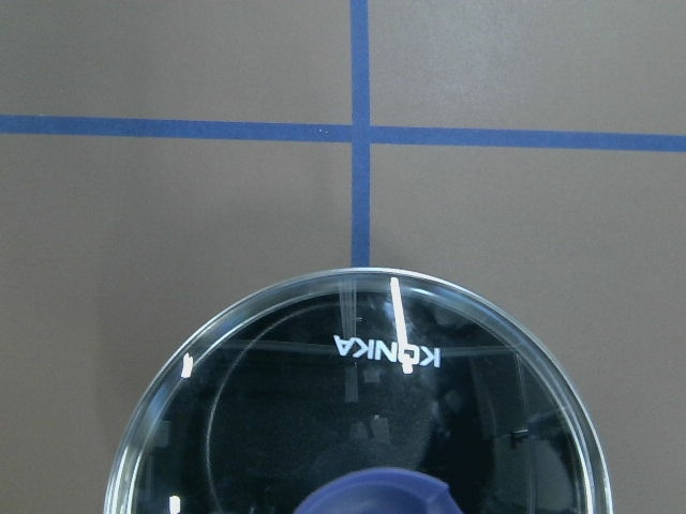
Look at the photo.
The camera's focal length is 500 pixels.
how far away is point [343, 236] from the camera in this shot
In cm, please.
Maybe 27.3cm.

At what distance from the camera does point [598, 160] appear? In cm, please.
28.5cm from the camera.

Looking at this photo, what's the depth of point [505, 356]? In cm, please.
Depth: 21.1cm.

What is the distance between point [139, 110] and point [656, 470], measured point to point? In cm, please.
Looks like 34.7cm.

Tell me the distance from the viewpoint to point [139, 110]. In cm, please.
Depth: 27.2cm.

Determine whether point [569, 257] is positioned at a distance of less than 70cm from the camera.
yes

Say the depth of point [656, 470]. In cm, please.
Approximately 27.3cm.

Need depth of point [602, 255] from the camera. In cm, please.
About 28.1cm from the camera.

